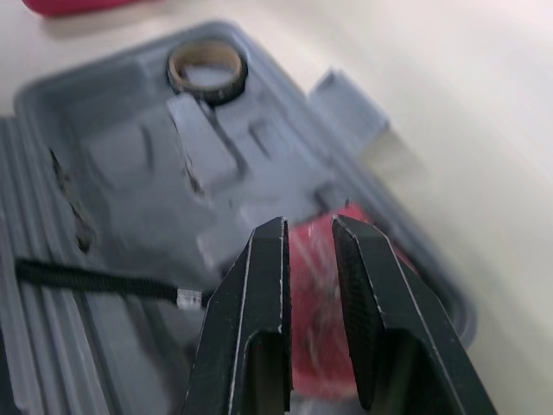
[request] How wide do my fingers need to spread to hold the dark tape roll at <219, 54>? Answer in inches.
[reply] 1.7 in
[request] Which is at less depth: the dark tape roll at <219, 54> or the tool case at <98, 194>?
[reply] The tool case
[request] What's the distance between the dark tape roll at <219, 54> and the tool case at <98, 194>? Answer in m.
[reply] 0.100 m
